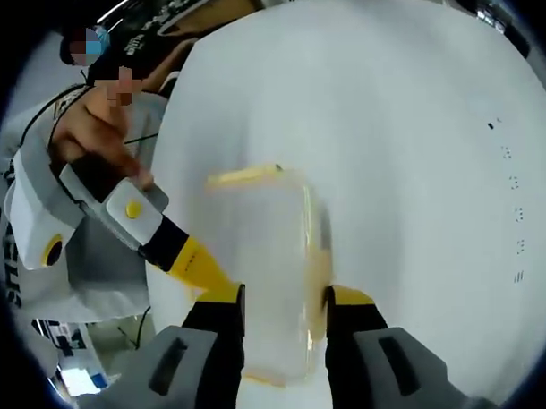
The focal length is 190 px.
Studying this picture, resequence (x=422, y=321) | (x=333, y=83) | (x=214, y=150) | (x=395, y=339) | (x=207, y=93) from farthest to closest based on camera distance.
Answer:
(x=207, y=93)
(x=214, y=150)
(x=333, y=83)
(x=422, y=321)
(x=395, y=339)

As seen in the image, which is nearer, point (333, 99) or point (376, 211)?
point (376, 211)

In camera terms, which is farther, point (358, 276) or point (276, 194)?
point (276, 194)

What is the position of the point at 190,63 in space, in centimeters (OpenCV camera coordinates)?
(-22.8, -37.5, 37.0)

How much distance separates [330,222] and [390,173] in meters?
0.08

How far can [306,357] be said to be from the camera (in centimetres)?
16.1

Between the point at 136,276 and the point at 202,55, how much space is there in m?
0.53

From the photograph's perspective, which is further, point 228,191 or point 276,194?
point 228,191

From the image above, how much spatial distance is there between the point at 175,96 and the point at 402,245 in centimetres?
50.0

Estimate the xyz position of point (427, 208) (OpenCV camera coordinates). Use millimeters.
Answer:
(152, 4, 142)

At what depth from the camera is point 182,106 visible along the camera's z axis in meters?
0.32

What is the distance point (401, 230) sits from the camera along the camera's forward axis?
0.15 meters

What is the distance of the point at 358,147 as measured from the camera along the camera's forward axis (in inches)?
7.07

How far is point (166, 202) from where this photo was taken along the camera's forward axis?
10.5cm

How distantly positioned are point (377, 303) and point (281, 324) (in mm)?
105

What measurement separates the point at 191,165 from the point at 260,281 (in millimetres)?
198

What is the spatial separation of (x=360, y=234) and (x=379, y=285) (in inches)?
2.20

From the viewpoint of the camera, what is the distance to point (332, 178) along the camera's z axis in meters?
0.19

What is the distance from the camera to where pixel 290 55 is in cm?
23.9

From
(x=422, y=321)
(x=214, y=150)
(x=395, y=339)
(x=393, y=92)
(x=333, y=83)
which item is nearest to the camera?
(x=395, y=339)

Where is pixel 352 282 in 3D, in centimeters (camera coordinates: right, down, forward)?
(7.6, 7.6, 16.1)

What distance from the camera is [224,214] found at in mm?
231

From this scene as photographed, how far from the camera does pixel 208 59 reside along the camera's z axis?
335mm
